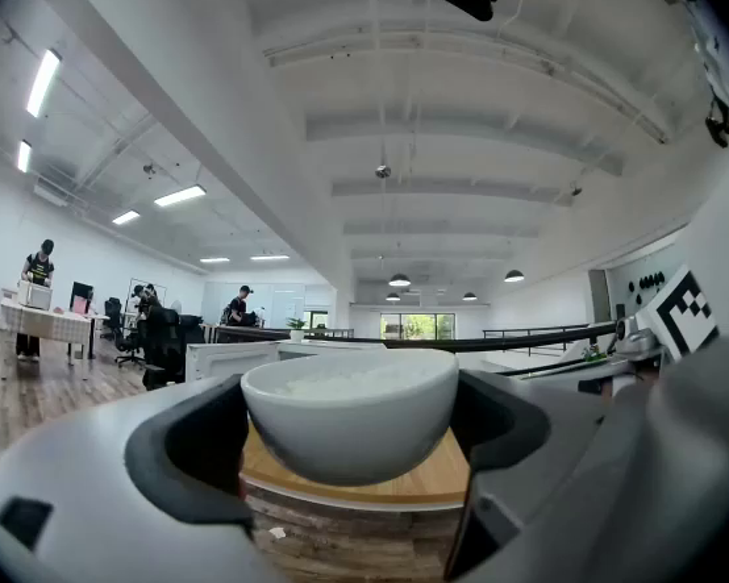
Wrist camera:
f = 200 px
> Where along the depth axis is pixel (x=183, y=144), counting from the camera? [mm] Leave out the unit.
827
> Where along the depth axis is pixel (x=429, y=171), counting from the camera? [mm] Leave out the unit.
3178
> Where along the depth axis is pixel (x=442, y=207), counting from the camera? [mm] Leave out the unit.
4126
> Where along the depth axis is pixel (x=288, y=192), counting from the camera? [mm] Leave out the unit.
2092
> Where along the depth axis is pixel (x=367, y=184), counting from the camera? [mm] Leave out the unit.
3606
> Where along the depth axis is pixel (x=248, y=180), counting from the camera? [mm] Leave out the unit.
1364
